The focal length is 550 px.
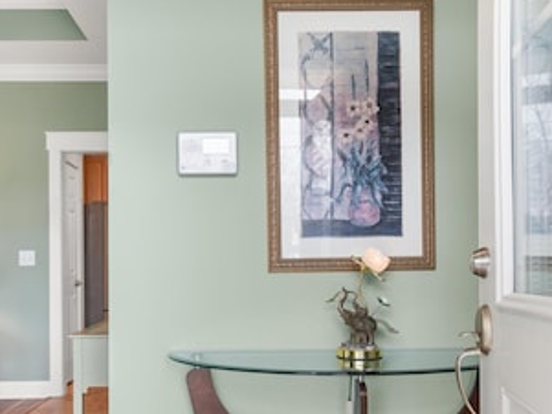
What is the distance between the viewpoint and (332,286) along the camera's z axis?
1.96m

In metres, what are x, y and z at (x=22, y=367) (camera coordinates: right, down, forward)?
(-2.05, 1.30, 4.22)

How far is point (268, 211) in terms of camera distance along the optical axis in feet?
6.48

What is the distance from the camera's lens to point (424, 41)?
205 centimetres

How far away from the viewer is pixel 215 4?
2040mm

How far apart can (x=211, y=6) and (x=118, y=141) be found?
23.2 inches

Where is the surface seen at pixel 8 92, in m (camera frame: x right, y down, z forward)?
(-2.18, -0.92, 4.46)

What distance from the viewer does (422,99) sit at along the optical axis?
203 cm

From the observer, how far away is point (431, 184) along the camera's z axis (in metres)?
2.00

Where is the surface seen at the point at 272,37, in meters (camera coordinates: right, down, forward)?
(-0.02, -0.60, 2.03)

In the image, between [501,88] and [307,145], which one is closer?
[501,88]

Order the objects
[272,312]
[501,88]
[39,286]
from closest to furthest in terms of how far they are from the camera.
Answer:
[501,88]
[272,312]
[39,286]

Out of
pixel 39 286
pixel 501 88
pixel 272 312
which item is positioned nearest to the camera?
pixel 501 88

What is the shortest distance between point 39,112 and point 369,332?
3.68m

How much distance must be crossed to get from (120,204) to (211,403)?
0.78m

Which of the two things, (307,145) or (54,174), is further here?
(54,174)

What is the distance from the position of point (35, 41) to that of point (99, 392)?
2.86 m

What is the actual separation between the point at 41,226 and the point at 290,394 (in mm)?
3199

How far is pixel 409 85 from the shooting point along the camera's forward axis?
204 cm

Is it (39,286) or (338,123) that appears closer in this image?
(338,123)

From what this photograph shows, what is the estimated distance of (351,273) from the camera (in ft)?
6.46

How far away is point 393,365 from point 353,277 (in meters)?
0.39

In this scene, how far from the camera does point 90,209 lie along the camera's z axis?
6.29 m
